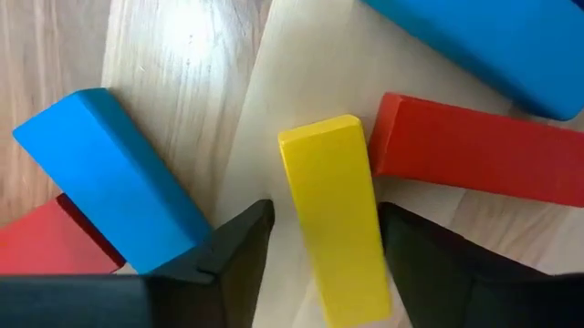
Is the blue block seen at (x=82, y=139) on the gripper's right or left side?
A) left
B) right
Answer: A
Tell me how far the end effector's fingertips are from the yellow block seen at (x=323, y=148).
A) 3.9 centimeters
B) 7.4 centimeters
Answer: A
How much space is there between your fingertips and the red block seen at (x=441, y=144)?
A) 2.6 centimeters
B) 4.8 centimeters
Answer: B
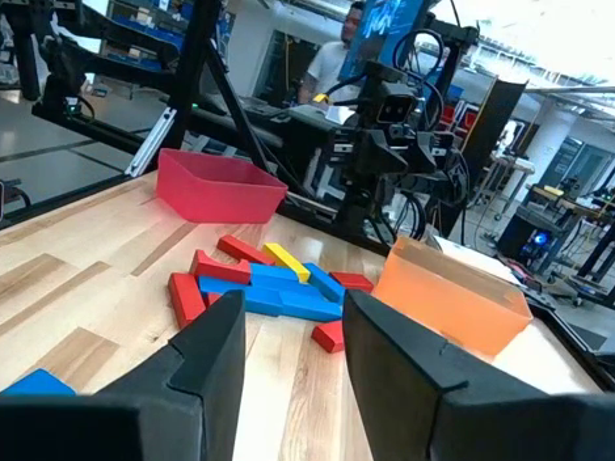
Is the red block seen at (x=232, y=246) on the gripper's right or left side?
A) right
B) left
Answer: B
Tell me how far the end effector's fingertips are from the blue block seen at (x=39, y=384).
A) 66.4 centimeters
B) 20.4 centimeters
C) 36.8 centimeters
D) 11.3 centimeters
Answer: B
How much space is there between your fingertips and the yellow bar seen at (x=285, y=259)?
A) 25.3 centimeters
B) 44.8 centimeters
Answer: B
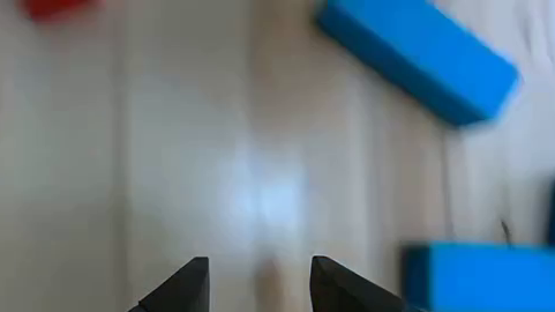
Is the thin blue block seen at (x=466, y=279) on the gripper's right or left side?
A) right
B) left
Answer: A
